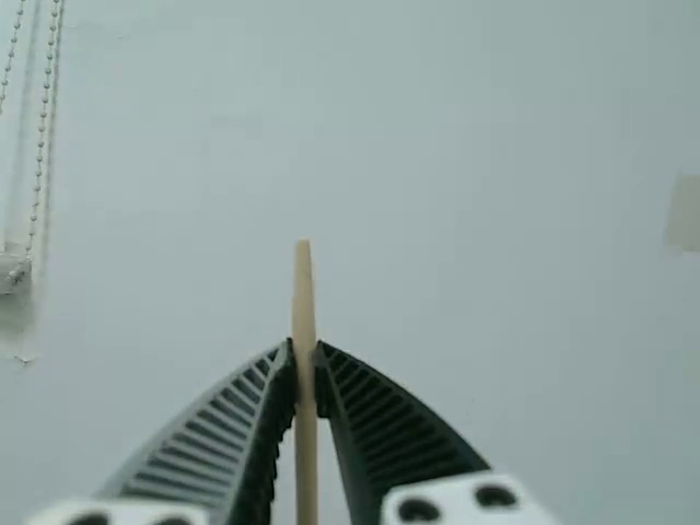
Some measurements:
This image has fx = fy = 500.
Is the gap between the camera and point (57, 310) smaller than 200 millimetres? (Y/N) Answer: N
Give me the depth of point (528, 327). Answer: 387 millimetres
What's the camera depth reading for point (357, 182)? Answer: 378 millimetres
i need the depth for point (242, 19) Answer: 365 millimetres
